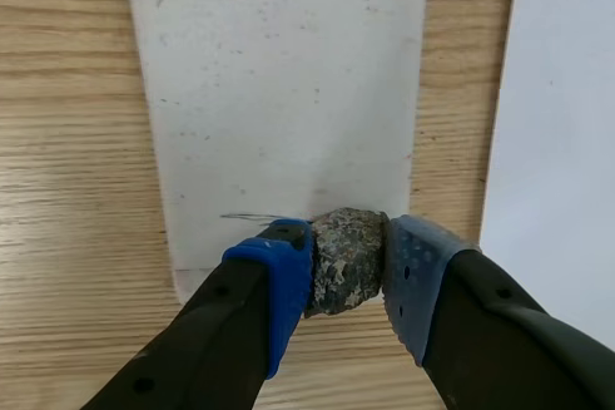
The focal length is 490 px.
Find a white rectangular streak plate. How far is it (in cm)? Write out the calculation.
Pixel: (278, 34)
Edge pixels: (150, 113), (413, 113)
Apparent size = 413 − 150 = 263 px
Real size ≈ 5.8 cm
Distance from the camera = focal length × real size / apparent size = 490 × 5.8 / 263 = 10.8 cm
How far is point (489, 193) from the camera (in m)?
0.135
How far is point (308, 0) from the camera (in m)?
0.098
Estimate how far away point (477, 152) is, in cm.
12.9
